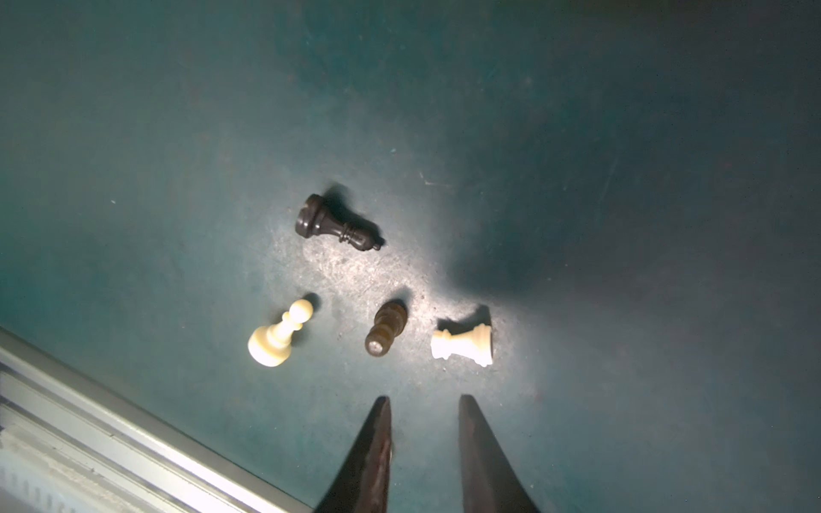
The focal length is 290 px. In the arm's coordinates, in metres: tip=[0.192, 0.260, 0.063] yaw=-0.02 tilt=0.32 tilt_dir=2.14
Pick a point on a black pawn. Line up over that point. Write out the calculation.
Black pawn: at (391, 316)
Where the gripper would land: (434, 345)
Offset right in the picture ≈ -0.021 m
Offset up in the picture ≈ 0.012 m
Picture right, in the arm's axes = (cos(yaw), sin(yaw)) = (cos(-0.02), sin(-0.02)) = (1.000, -0.020)
Picture up, in the arm's axes = (-sin(yaw), cos(yaw)) = (0.020, 1.000)
Move = offset right × picture right + offset up × picture up = -0.021 × (1.000, -0.020) + 0.012 × (0.020, 1.000) = (-0.021, 0.012) m
New position = tip + move = (0.192, 0.260) + (-0.021, 0.012) = (0.171, 0.272) m
Length of the move = √((-0.021)² + 0.012²) = 0.024 m
Lined up to begin with (within 0.02 m)? 0.024 ≥ 0.02, so no
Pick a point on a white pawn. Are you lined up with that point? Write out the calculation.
White pawn: at (269, 343)
Where the gripper would land: (434, 345)
Offset right in the picture ≈ -0.085 m
Offset up in the picture ≈ -0.004 m
Picture right, in the arm's axes = (cos(yaw), sin(yaw)) = (cos(-0.02), sin(-0.02)) = (1.000, -0.020)
Picture up, in the arm's axes = (-sin(yaw), cos(yaw)) = (0.020, 1.000)
Move = offset right × picture right + offset up × picture up = -0.085 × (1.000, -0.020) + (-0.004) × (0.020, 1.000) = (-0.085, -0.002) m
New position = tip + move = (0.192, 0.260) + (-0.085, -0.002) = (0.107, 0.258) m
Length of the move = √((-0.085)² + (-0.002)²) = 0.085 m
Lined up (within 0.02 m)? 0.085 ≥ 0.02, so no
